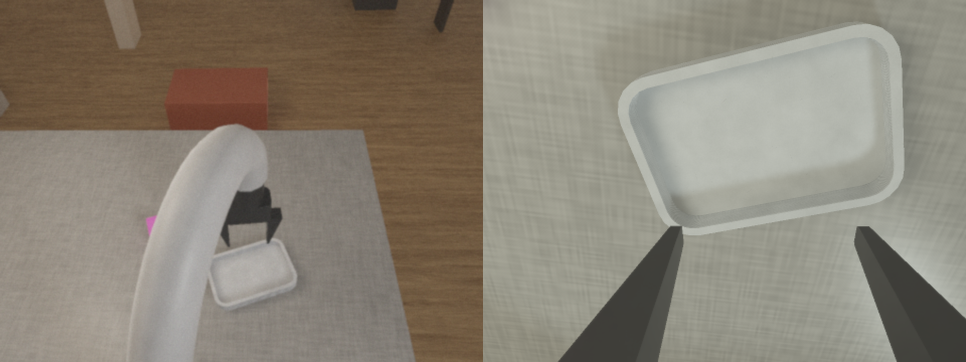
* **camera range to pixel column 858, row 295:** 364mm
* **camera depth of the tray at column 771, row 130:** 280mm
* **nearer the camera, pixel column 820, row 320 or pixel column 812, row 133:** pixel column 812, row 133
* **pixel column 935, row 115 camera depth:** 265mm
